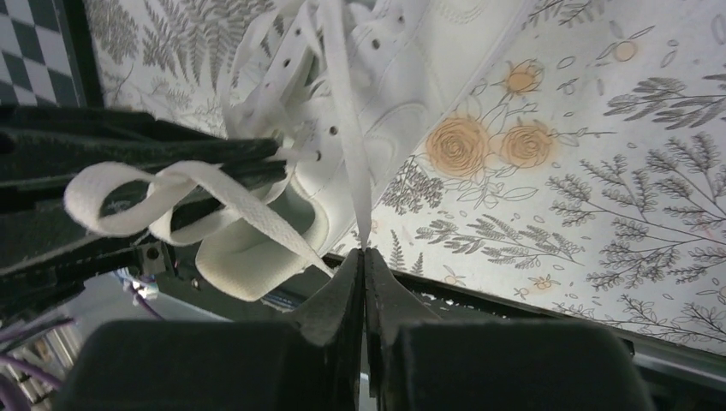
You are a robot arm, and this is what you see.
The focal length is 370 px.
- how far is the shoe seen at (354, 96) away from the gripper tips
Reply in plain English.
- Straight-line range from the fingertips to the shoe seen at (354, 96): 0.068 m.
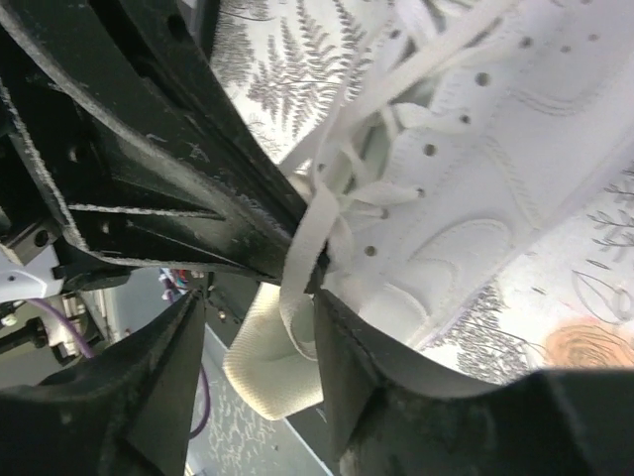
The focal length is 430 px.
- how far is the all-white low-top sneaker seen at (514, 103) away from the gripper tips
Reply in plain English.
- Straight-line range from the fingertips to the all-white low-top sneaker: 0.103 m.
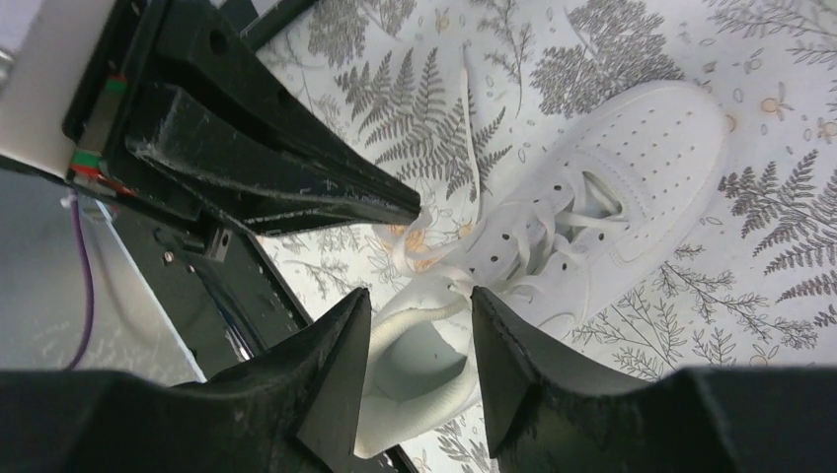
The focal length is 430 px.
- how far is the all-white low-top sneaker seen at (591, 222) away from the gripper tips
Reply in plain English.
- Straight-line range from the fingertips to the all-white low-top sneaker: 0.116 m.
